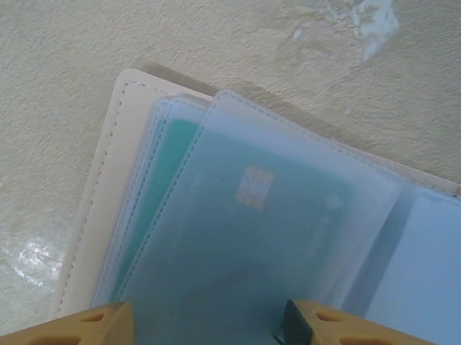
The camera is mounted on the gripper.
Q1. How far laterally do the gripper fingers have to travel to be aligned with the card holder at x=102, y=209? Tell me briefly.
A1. For the card holder at x=102, y=209: 34 mm left.

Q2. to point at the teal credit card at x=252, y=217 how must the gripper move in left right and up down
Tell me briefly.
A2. Go 12 mm right and 24 mm up.

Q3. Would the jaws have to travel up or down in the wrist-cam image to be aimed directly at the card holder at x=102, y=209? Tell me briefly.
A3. That's a move up.

